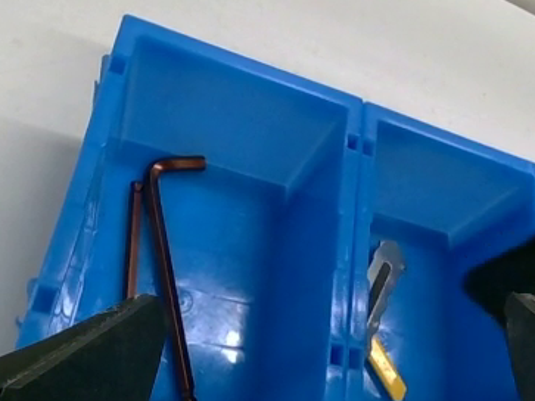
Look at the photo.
To bring the tool in line with the resting hex key, nudge it left.
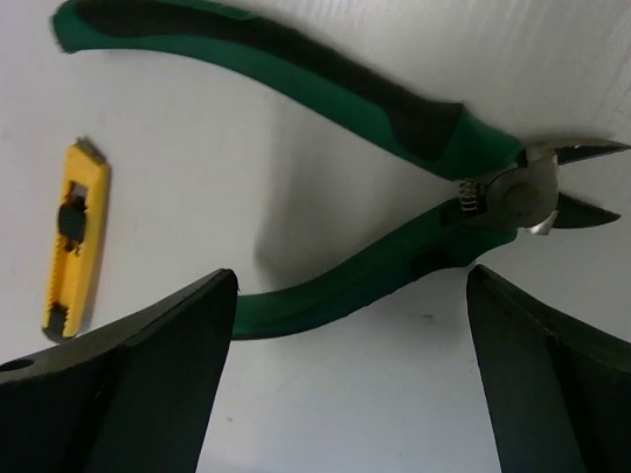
To bring the tool in line with the green-handled pliers, nudge it right.
